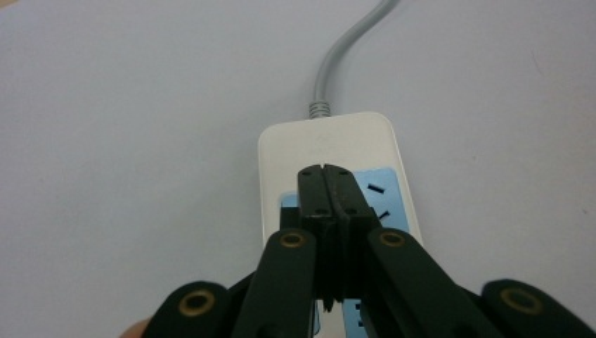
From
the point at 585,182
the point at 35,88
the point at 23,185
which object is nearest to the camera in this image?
the point at 585,182

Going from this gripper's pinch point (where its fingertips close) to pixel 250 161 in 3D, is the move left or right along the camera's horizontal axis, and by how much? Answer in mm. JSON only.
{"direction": "left", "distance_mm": 39}

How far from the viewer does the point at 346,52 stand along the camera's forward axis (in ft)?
0.71

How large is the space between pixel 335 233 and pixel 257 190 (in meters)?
0.11

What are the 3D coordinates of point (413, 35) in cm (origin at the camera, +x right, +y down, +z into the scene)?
(8.3, -9.5, 21.7)

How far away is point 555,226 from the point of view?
0.523 feet

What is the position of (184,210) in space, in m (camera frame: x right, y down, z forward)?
(-0.068, 0.025, 0.182)

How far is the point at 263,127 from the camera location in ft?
0.65

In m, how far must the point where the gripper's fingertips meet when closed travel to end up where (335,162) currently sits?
0.04

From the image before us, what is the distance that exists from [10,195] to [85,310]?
98 millimetres

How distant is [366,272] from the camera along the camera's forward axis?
0.246ft

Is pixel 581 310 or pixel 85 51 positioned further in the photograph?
pixel 85 51

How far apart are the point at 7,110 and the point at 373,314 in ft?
0.95

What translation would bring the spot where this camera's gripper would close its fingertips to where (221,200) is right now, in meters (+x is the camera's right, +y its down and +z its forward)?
(-0.055, 0.011, 0.068)

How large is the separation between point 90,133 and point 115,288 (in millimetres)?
109

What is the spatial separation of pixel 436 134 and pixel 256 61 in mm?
133

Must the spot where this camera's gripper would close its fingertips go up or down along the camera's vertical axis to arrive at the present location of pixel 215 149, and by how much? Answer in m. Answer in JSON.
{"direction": "up", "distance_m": 0.020}

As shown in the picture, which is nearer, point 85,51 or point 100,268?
point 100,268

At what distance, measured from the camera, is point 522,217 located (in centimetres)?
16.3

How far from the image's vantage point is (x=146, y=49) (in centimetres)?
23.6

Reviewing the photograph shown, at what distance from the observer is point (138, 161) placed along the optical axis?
19.8 cm

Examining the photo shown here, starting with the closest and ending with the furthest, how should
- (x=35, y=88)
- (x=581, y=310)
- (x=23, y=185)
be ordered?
1. (x=581, y=310)
2. (x=23, y=185)
3. (x=35, y=88)

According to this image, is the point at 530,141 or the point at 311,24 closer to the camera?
the point at 530,141

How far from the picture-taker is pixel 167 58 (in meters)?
0.23

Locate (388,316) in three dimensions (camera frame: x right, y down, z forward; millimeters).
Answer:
(19, 31, 64)

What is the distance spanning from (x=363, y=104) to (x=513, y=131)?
0.09m

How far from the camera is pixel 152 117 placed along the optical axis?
210 millimetres
